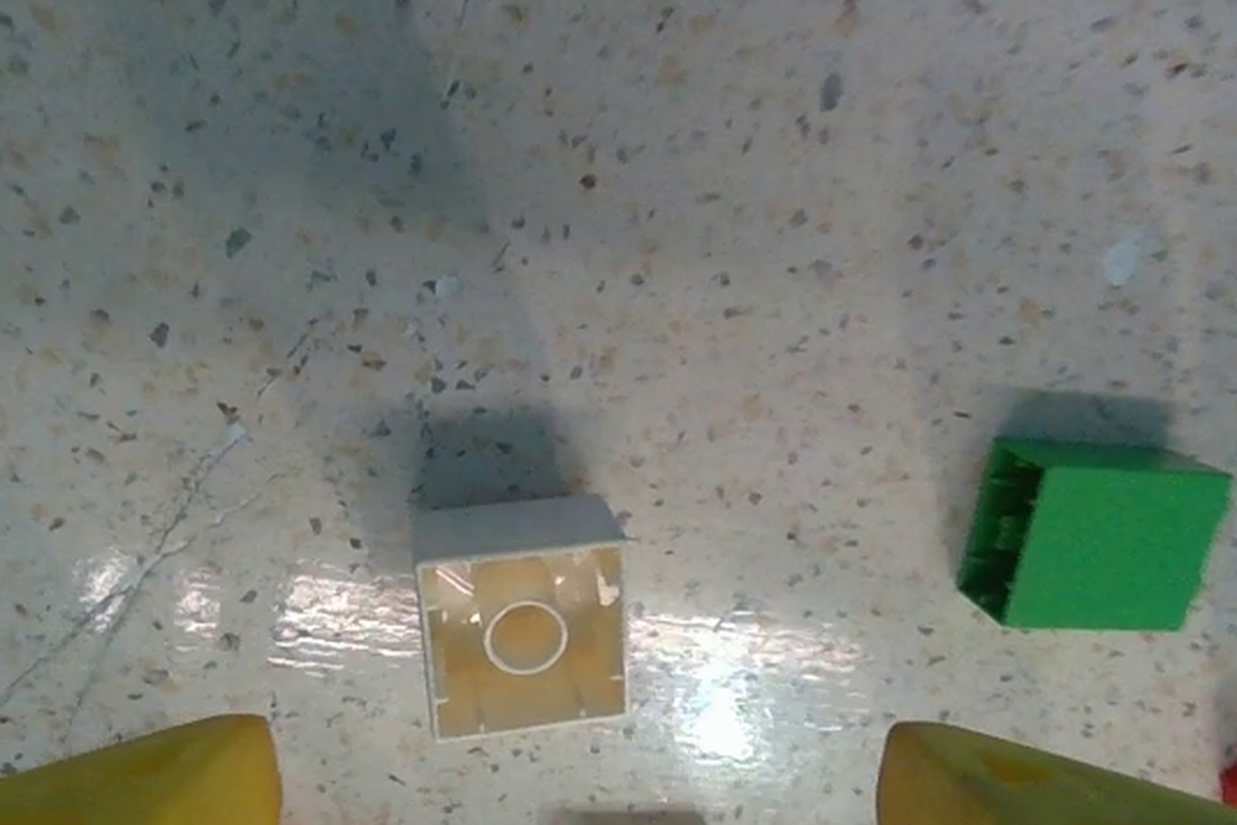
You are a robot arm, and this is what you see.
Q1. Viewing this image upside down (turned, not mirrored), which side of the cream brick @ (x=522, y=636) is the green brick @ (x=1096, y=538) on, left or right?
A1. left

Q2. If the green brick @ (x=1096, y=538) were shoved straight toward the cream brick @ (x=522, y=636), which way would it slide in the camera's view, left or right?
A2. left

